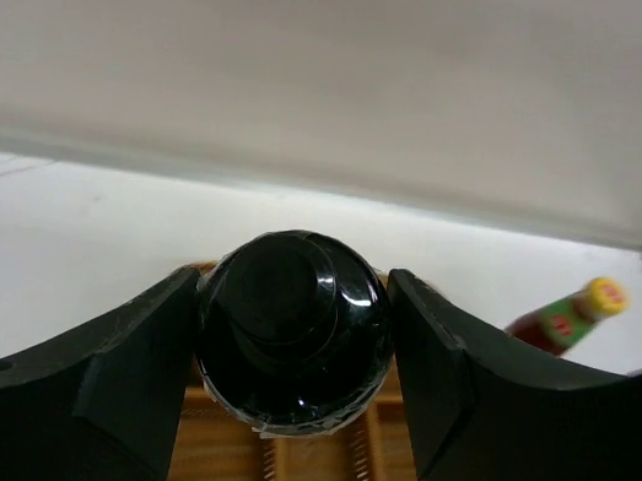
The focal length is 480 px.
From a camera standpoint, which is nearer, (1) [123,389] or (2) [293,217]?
(1) [123,389]

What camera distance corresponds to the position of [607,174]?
0.648 metres

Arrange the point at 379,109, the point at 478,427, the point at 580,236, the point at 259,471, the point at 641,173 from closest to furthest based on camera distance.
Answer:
the point at 478,427
the point at 259,471
the point at 379,109
the point at 641,173
the point at 580,236

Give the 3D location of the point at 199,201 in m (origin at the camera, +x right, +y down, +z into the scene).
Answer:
(-0.144, -0.046, 0.564)

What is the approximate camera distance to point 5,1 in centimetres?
43.0

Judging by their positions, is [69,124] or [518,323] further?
[69,124]

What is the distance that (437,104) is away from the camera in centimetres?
54.5

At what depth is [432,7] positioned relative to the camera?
0.444 metres

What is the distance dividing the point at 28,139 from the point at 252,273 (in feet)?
1.816

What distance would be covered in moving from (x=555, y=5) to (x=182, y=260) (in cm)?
44.7

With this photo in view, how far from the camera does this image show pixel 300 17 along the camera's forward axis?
450 millimetres

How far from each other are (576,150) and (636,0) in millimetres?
202

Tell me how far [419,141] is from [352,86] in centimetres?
12.2

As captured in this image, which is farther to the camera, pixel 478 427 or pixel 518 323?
pixel 518 323

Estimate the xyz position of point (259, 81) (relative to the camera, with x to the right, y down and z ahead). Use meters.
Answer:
(-0.067, -0.172, 0.511)

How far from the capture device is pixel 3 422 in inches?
2.22

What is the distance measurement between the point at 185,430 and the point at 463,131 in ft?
1.462

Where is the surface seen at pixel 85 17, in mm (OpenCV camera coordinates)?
(-226, -214, 444)

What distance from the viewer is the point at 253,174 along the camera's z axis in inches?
24.25

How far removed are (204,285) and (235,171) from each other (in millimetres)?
487

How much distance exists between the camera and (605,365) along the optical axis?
0.607 metres

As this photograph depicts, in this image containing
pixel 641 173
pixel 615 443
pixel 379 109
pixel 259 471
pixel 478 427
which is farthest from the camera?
pixel 641 173

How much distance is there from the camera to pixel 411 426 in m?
0.120
